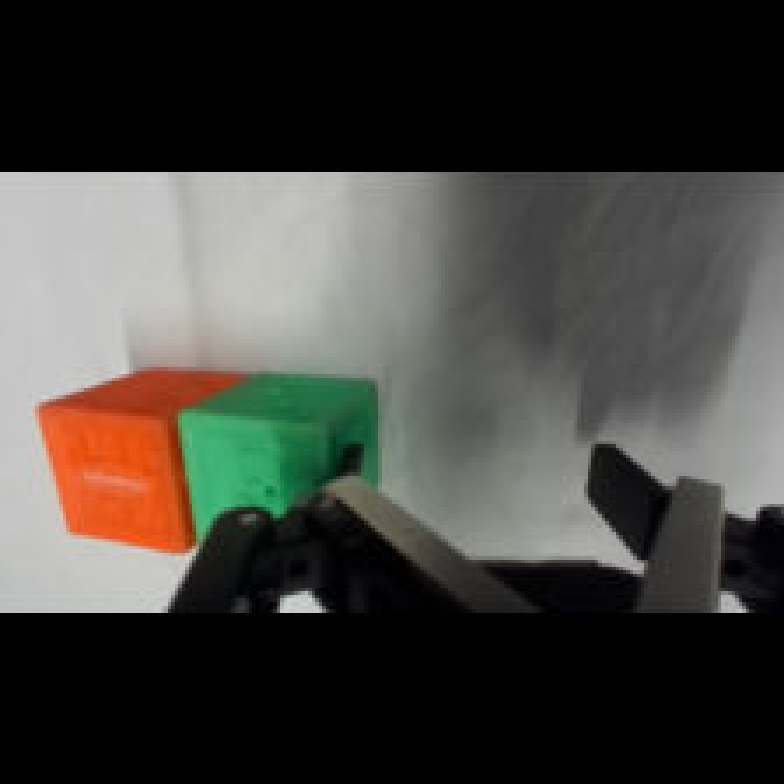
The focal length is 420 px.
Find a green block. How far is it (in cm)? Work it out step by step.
Pixel: (264, 442)
Endpoints: (188, 472), (374, 412)
Apparent size = sqrt((374 - 188)^2 + (472 - 412)^2) = 195 px
Physical size: about 7.2 cm
Distance = focal length * physical size / apparent size = 420 * 7.2 / 195 = 15.5 cm
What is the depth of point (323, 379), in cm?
18.1
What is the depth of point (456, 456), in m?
0.19
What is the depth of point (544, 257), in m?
0.16
